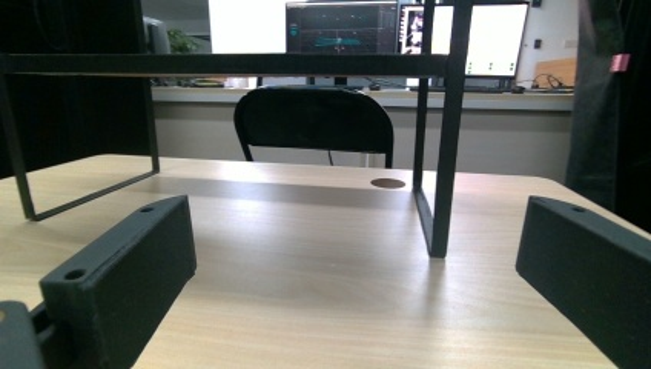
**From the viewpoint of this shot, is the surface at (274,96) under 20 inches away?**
No.

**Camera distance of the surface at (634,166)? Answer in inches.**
45.0 inches.

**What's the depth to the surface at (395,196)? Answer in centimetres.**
44.7 centimetres.

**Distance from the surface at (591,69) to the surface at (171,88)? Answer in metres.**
1.766 metres.

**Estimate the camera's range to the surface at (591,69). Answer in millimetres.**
1166 millimetres.

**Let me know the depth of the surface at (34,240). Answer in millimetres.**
320 millimetres.

